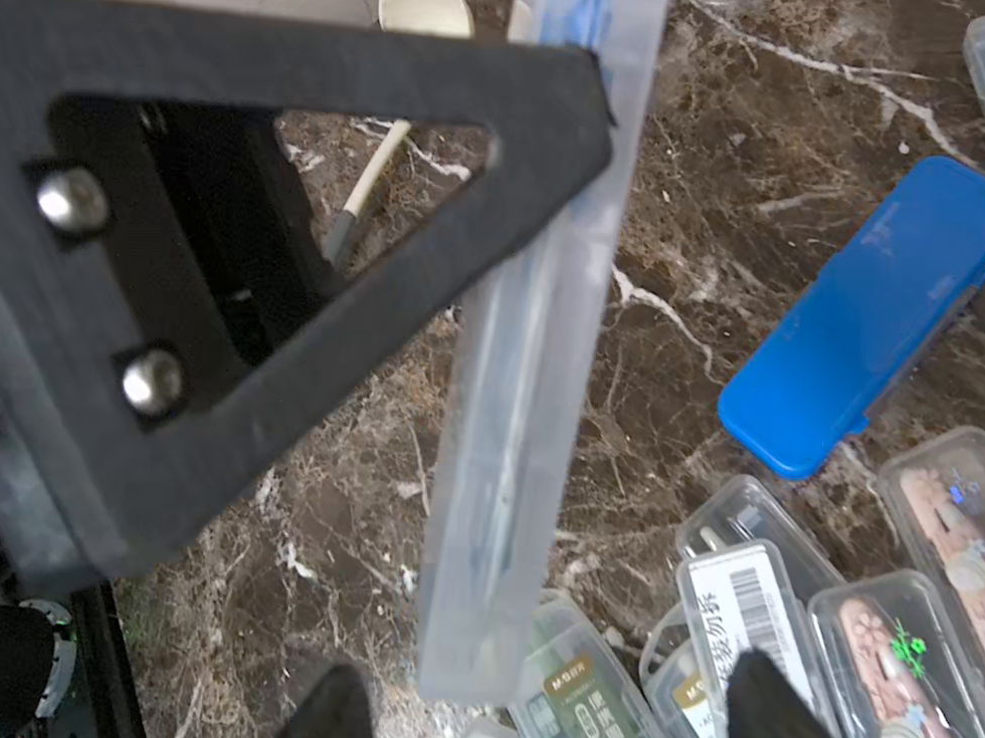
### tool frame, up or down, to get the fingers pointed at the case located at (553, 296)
up

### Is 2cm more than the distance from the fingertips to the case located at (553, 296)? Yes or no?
no

